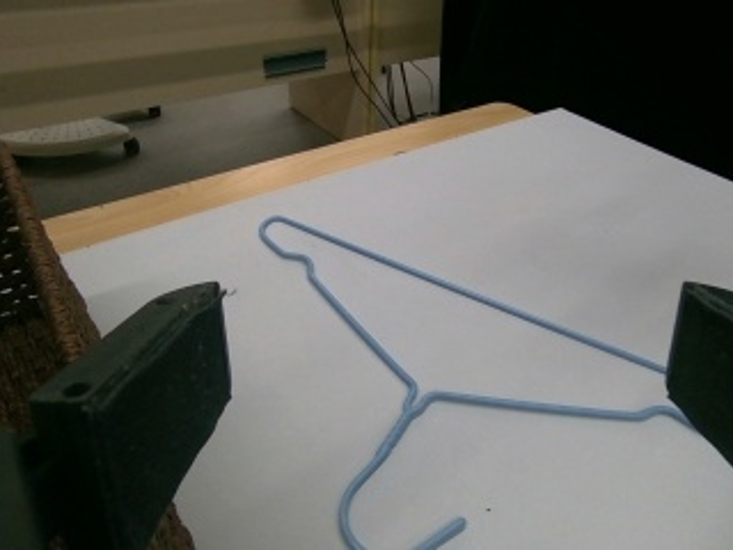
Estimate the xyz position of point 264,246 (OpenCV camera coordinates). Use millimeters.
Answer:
(-82, -23, 412)

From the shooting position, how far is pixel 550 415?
0.944 ft

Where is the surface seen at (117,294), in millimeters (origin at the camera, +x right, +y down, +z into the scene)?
(-177, 14, 365)

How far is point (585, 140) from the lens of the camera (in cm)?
58.7

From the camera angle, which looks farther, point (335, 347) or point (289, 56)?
point (289, 56)

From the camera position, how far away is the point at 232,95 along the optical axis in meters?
2.203

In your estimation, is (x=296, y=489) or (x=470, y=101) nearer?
(x=296, y=489)

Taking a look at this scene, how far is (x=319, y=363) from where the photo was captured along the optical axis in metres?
0.318

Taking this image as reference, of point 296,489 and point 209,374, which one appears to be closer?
point 209,374

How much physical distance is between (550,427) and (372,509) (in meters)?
0.114

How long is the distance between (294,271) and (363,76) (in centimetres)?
142.6

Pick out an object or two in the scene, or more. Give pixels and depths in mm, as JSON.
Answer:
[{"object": "hook", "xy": [411, 402], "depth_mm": 295}]

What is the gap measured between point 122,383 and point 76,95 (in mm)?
1437

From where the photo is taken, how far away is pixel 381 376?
310 mm

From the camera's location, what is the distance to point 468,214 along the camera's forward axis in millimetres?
454

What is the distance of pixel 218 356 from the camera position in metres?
0.089

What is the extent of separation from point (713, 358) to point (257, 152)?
5.977ft

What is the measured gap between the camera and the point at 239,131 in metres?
1.917
